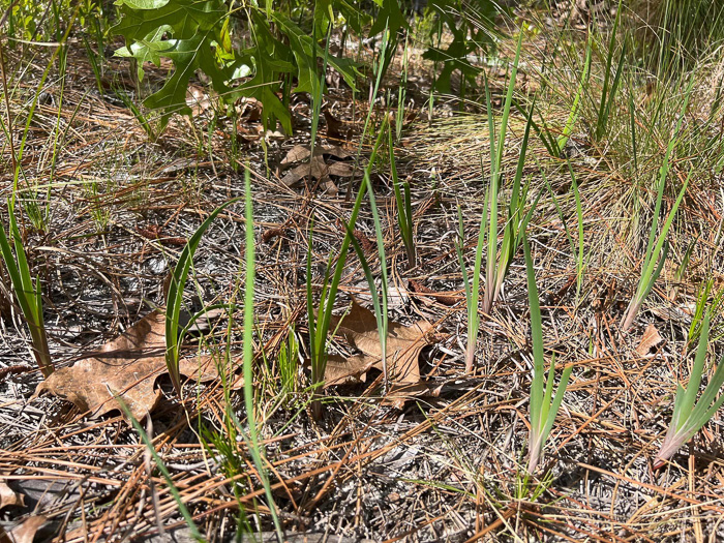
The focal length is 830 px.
Query: Estimate depth: the sandhill iris plant at (658, 243). Measure in cm. A rough figure will do. Format: JSON
Result: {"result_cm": 61}
Query: Tell me the width of the green grass blade at (178, 297) in the real world. Measure in cm. A rough figure will do. Format: JSON
Result: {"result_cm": 1}
Query: What's the biggest dimension of the slender green shoot at (247, 362)? Measure in cm. A rough figure will do. Format: JSON
Result: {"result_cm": 21}
Query: Next: overall length of the sandhill iris plant at (658, 243). Measure in cm. A rough figure will do. Format: JSON
Result: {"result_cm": 20}
Query: Is the slender green shoot at (247, 362) farther from the camera than the green grass blade at (178, 297), or is it the other way around? Format: JSON
Result: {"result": "green grass blade"}
Query: Tell me the distance between the slender green shoot at (247, 362) and the sandhill iris plant at (658, 243). Measure in cm. A rough figure will do. Format: JSON
Result: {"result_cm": 33}
